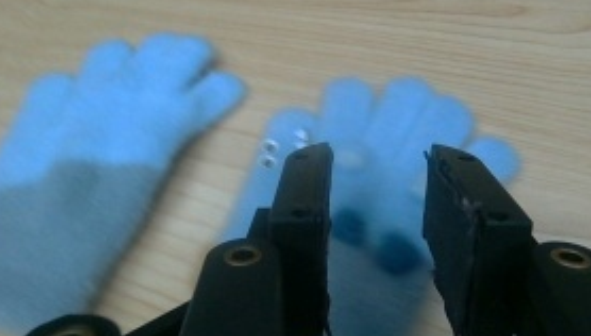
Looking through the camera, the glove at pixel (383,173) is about 16.4 cm away.
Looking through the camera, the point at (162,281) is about 15.6 cm away.
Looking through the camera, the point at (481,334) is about 7.4 cm away.
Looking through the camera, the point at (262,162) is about 17.5 cm away.
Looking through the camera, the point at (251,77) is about 19.8 cm away.
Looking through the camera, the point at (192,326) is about 6.0 cm away.
